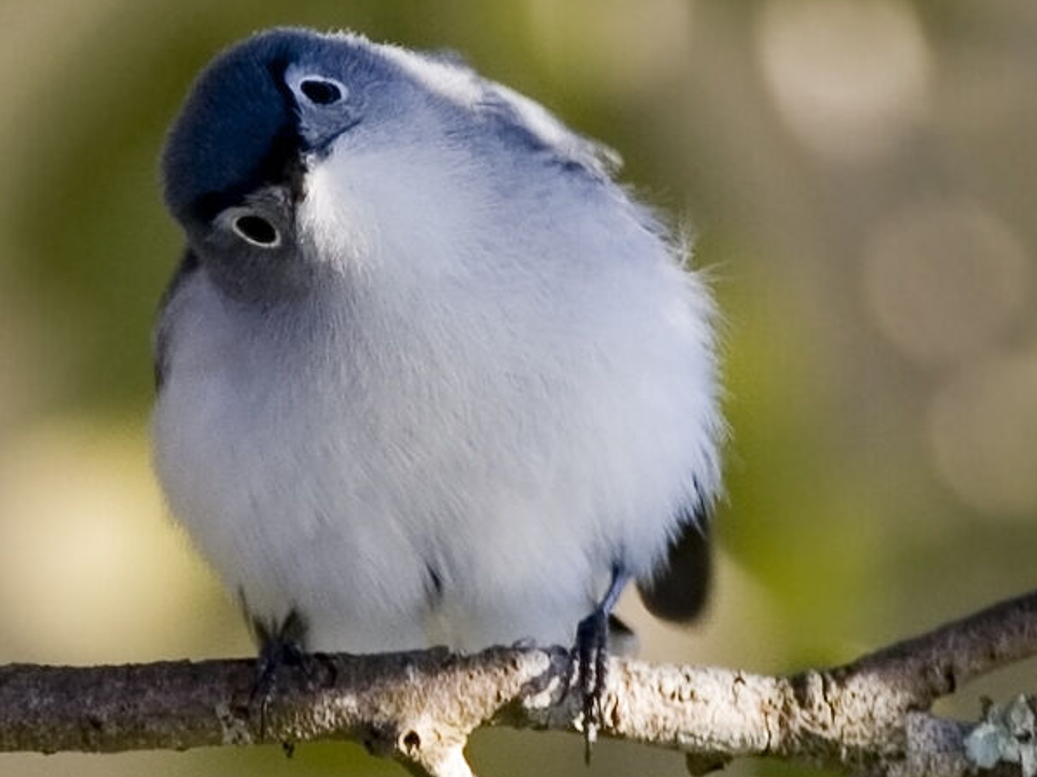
how far away is the spot at pixel (x=658, y=234) from the bird at (x=428, y=360)
A) 8.1 cm
B) 2.2 cm
C) 4.3 cm
Answer: C)
Quick one: depth of the bird?
A) 17.8 cm
B) 11.5 cm
C) 27.6 cm
D) 7.4 cm
Answer: C)
What's the straight distance from the spot at pixel (x=603, y=433) over to the spot at pixel (x=670, y=410)?
Answer: 1.0 cm.
Find the depth of the spot at pixel (x=658, y=234).
A) 55.7 cm
B) 31.1 cm
Answer: B)
From this vantage point, how far off is the spot at pixel (x=322, y=57)?
A) 27.3 cm
B) 16.5 cm
Answer: A)
I'd like the distance from the camera to the spot at pixel (x=603, y=433).
A) 54.3 cm
B) 102.8 cm
C) 28.7 cm
Answer: C)
Tell me the distance from the camera to the spot at pixel (x=670, y=410).
A) 16.1 cm
B) 29.4 cm
Answer: B)
